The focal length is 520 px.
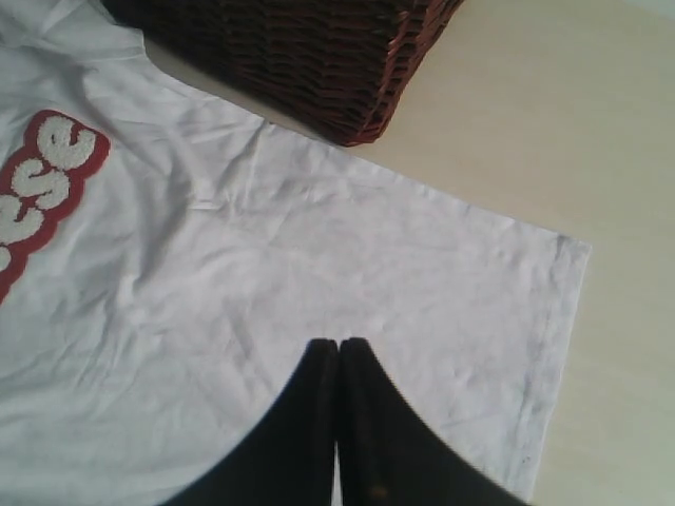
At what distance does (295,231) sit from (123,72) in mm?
201

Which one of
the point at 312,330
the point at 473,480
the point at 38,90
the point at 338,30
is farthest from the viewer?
the point at 38,90

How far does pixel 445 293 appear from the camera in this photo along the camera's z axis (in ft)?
1.343

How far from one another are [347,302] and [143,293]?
15.3 centimetres

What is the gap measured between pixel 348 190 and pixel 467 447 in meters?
0.214

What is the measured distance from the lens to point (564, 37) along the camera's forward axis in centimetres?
50.2

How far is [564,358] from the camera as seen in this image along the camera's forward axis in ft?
1.312

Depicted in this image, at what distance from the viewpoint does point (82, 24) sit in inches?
16.04

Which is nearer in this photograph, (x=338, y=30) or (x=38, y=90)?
(x=338, y=30)

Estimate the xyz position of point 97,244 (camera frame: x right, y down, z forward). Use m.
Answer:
(-0.183, 0.009, 0.402)

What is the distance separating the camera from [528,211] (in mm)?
439

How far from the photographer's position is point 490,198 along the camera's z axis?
1.445 feet

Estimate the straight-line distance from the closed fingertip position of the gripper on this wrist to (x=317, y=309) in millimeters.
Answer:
278

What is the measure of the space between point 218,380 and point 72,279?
0.134 metres

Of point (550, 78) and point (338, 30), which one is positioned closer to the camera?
point (338, 30)

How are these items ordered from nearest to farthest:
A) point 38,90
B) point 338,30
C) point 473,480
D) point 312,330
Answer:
point 473,480 < point 338,30 < point 312,330 < point 38,90

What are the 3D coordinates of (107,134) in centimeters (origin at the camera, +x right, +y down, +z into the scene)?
(-18.8, -8.0, 42.9)

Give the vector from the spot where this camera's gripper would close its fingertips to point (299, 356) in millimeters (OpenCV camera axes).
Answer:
(-27, 60, 265)

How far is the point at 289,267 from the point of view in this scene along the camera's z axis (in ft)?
1.332

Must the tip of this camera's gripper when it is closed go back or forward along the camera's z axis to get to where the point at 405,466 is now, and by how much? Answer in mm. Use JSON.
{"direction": "back", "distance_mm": 51}

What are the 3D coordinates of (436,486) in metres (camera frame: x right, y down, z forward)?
(0.012, 0.031, 0.064)

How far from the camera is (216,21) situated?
37.4 centimetres

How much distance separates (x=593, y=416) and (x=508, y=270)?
0.122m

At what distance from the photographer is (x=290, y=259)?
16.07 inches

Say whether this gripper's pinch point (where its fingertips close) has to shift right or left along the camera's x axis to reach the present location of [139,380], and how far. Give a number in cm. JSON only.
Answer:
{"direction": "left", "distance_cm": 13.9}

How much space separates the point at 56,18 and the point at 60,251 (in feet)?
0.583
